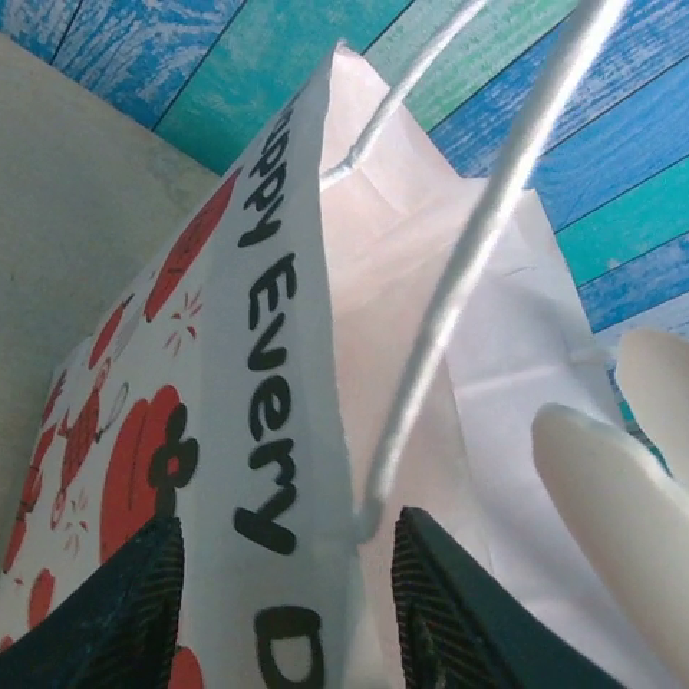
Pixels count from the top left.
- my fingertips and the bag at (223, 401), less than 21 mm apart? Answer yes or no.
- no
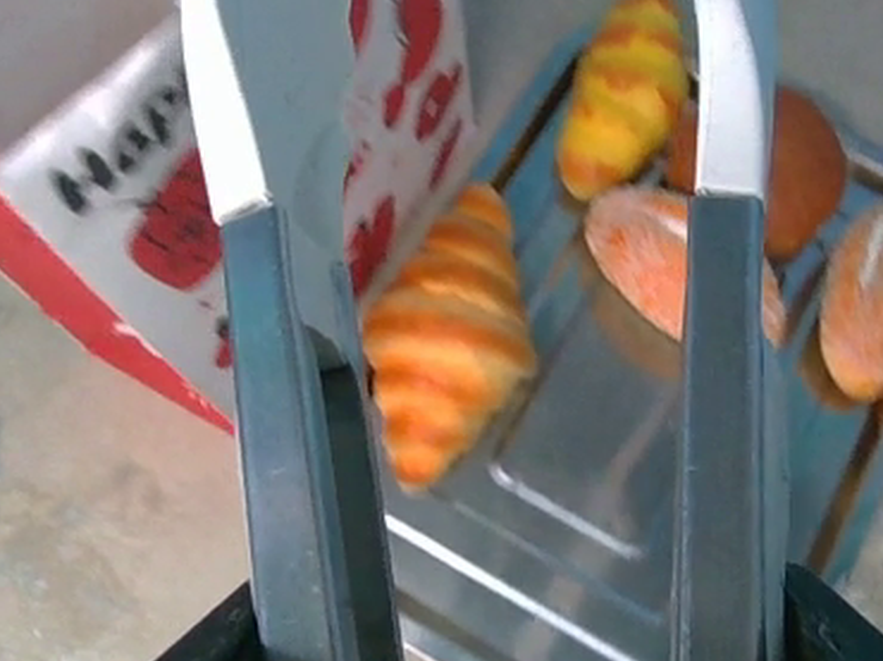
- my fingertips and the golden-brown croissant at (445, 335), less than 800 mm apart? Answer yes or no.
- yes
